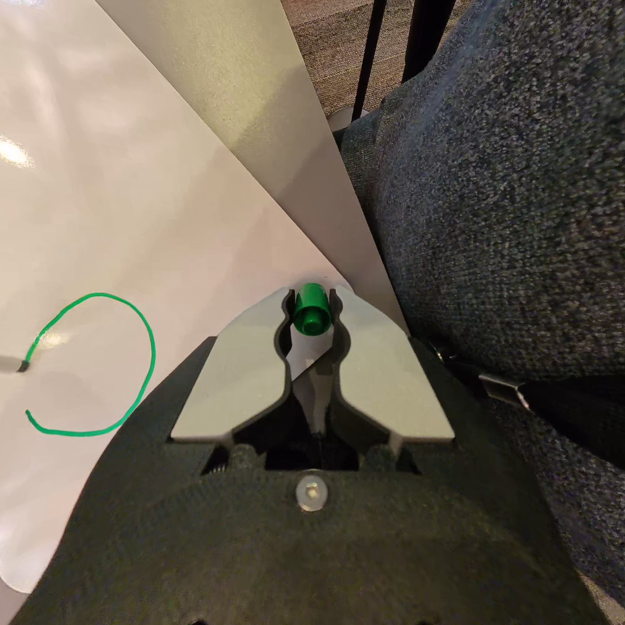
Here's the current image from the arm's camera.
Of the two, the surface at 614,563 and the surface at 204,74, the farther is the surface at 204,74.
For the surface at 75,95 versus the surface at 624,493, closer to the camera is the surface at 624,493.
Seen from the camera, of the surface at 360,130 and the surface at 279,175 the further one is the surface at 360,130.
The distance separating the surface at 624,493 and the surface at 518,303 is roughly 6 centimetres.
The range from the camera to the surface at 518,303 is 8 centimetres.
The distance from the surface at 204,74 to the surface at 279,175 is 8 centimetres.
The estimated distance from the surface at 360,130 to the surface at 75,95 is 21 centimetres.
